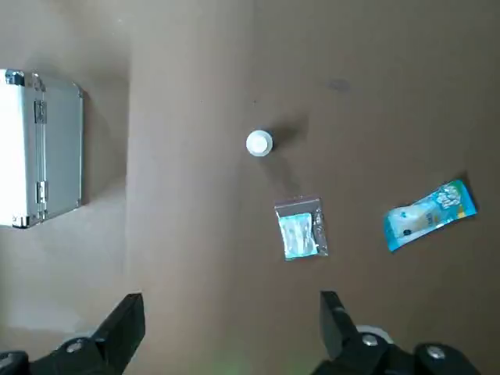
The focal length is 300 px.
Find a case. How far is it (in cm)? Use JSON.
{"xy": [41, 105], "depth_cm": 48.8}
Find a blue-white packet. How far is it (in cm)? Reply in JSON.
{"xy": [450, 203], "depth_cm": 56.9}
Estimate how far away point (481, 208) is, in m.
0.580
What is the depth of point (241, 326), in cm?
66.1
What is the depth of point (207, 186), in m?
0.611
